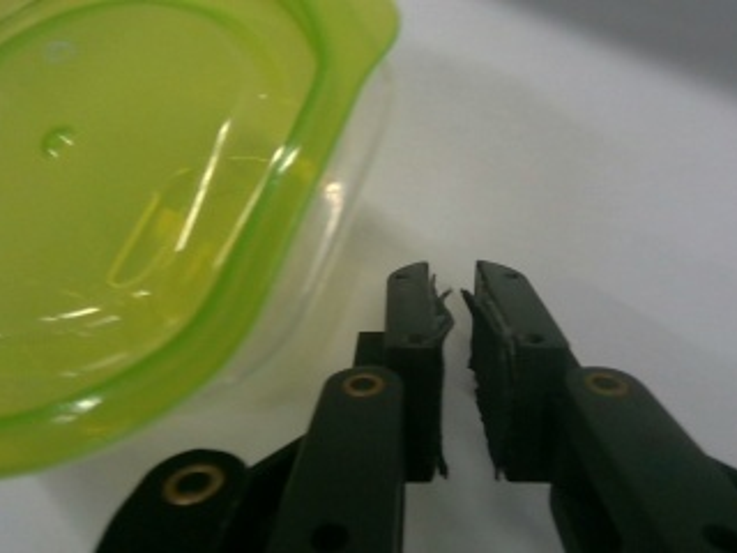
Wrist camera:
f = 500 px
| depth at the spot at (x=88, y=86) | 19 cm. |
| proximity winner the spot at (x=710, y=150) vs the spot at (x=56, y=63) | The spot at (x=710, y=150). |
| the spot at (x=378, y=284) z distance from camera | 13 cm. |
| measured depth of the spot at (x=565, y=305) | 12 cm. |
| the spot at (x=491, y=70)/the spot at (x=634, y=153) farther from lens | The spot at (x=491, y=70). |
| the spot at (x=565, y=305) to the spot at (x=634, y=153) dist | 5 cm. |
